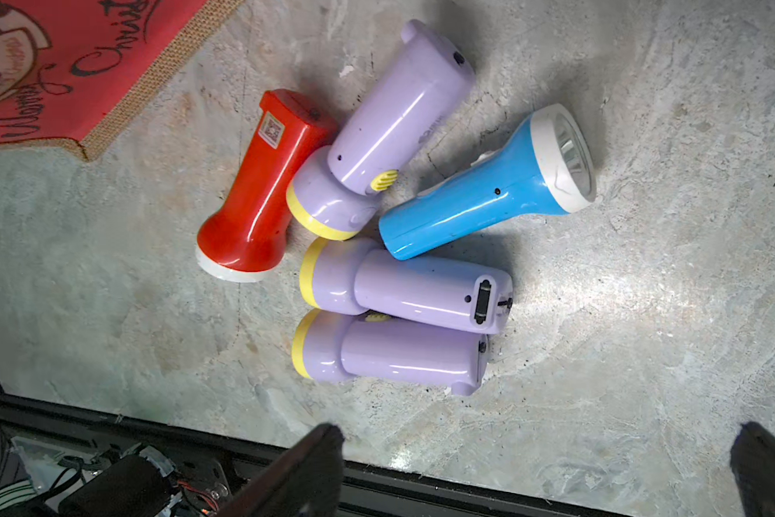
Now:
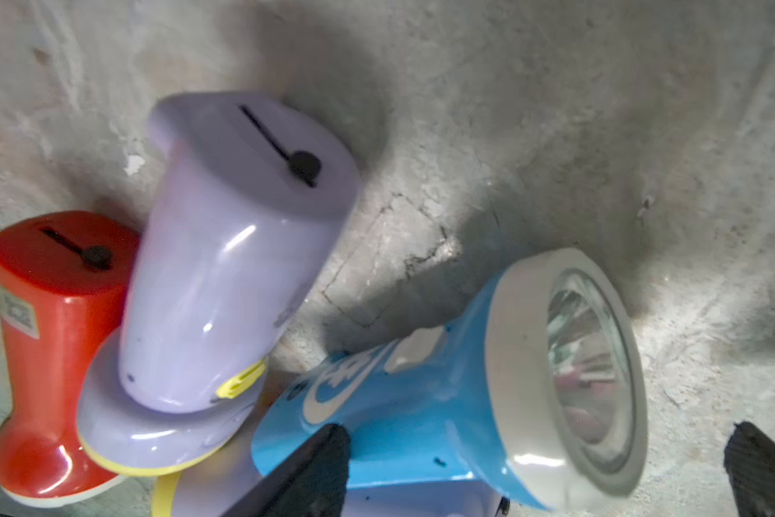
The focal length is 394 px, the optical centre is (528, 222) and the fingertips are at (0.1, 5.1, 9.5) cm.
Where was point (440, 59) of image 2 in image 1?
[522, 26]
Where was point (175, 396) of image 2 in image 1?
[356, 175]
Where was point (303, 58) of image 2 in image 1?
[459, 21]
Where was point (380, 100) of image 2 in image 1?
[490, 44]
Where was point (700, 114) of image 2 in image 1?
[628, 58]
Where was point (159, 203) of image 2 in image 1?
[397, 61]
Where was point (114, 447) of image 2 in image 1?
[315, 201]
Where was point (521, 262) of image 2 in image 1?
[546, 109]
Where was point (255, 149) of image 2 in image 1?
[443, 45]
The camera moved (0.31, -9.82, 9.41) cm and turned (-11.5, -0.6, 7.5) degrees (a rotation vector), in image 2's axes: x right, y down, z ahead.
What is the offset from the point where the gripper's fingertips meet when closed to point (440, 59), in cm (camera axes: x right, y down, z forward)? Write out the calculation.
Match in image 1: (522, 26)
Lens distortion: small, but non-square pixels can throw off triangulation
Depth by eye ≈ 8.7 cm
Right of the camera ≈ -2.0 cm
Down from the camera ≈ -3.4 cm
Offset = (right, down, depth) − fingertips = (-2.0, -3.4, 8.7) − (0.1, 5.1, 9.5) = (-2.1, -8.5, -0.8) cm
Would closing now pinch that exact spot? no
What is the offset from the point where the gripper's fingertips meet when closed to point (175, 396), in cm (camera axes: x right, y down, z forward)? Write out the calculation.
Match in image 1: (356, 175)
Lens distortion: small
Corrected for the turn = (356, 175) rotated by (11.5, 0.6, -7.5) degrees = (344, 116)
Disparity in y = 116 − 396 = -280 px
Pixels from centre = 116 − 222 = -106 px
Depth = (focal length × move down − pixels from centre × move ahead) / disparity = (394 × (-9.82) − (-106) × 9.41) / (-280) = (-3869.08 − (-997.46)) / (-280) = -2871.62 / (-280) = 10.3 cm
Right of the camera ≈ -9.3 cm
Down from the camera ≈ 4.2 cm
Offset = (right, down, depth) − fingertips = (-9.3, 4.2, 10.3) − (0.1, 5.1, 9.5) = (-9.4, -0.9, 0.8) cm
Would closing now pinch that exact spot? no
